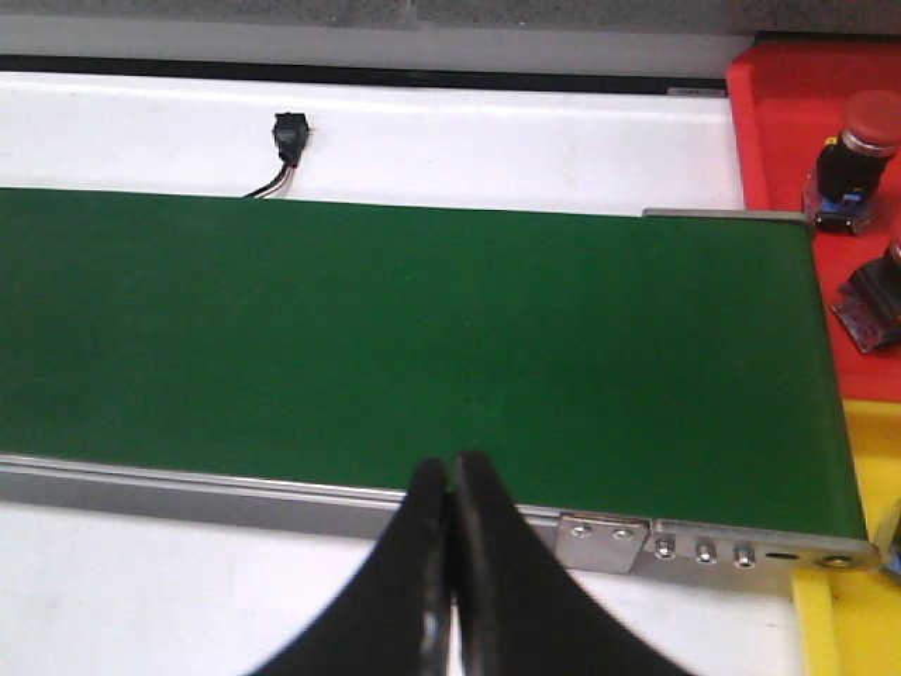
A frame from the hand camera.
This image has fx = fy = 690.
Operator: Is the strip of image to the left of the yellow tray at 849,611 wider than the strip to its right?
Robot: yes
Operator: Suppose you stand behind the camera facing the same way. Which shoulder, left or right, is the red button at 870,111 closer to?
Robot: right
